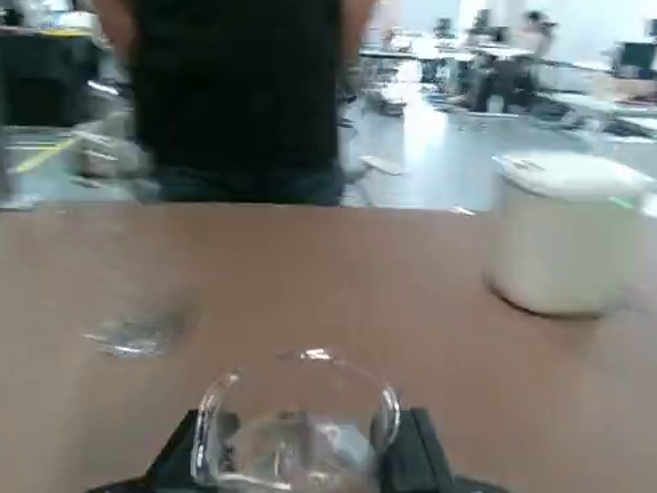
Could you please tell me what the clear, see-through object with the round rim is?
A clear cup

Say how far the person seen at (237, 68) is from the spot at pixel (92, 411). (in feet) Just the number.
2.0

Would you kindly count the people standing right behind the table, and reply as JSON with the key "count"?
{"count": 1}

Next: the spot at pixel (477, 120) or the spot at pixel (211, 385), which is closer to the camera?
spot at pixel (211, 385)

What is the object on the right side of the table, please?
It is a white, rounded container that looks like a pot or canister.

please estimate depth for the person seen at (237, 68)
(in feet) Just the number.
2.7

